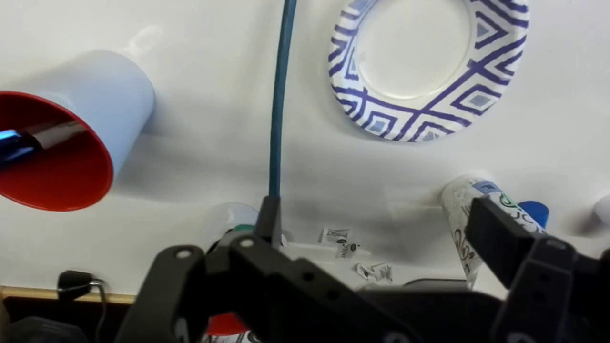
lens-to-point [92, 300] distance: 455 mm
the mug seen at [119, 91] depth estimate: 255 mm
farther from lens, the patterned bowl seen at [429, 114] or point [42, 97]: the patterned bowl seen at [429, 114]
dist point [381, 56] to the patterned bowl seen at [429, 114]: 69 mm
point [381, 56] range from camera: 301 mm
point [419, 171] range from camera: 378 mm
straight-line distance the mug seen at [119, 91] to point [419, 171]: 292 mm
